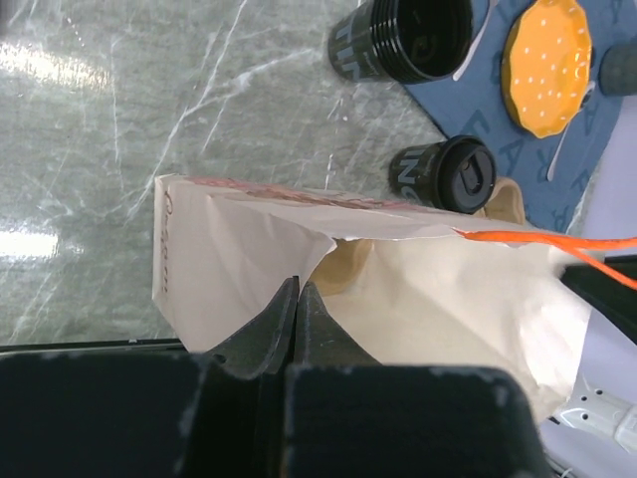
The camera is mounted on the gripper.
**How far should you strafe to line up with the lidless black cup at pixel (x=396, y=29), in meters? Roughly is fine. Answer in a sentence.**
The arm's lateral step to align the jaws with the lidless black cup at pixel (x=396, y=29) is 0.06m right.

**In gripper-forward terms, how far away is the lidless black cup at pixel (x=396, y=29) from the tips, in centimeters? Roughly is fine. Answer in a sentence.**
In the gripper's forward direction, the gap from the tips to the lidless black cup at pixel (x=396, y=29) measures 24cm.

